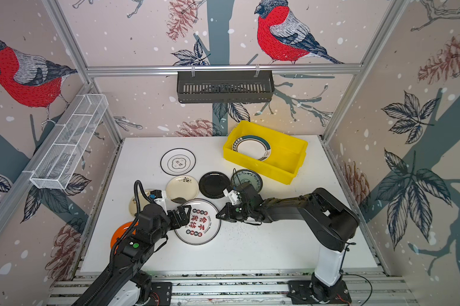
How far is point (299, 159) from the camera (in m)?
1.04
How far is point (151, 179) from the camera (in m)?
1.05
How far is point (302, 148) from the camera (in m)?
1.11
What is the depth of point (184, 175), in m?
1.07
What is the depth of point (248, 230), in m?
0.89
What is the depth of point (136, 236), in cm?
63.4
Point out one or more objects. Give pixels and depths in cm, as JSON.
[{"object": "white plate green red rim", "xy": [256, 146], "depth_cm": 118.1}, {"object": "white plate thin green rim", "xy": [175, 161], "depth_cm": 113.9}]
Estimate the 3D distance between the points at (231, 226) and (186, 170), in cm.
35.8
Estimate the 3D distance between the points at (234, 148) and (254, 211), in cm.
47.1
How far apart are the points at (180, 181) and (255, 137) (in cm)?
48.5
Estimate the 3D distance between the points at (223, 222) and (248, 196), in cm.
21.6
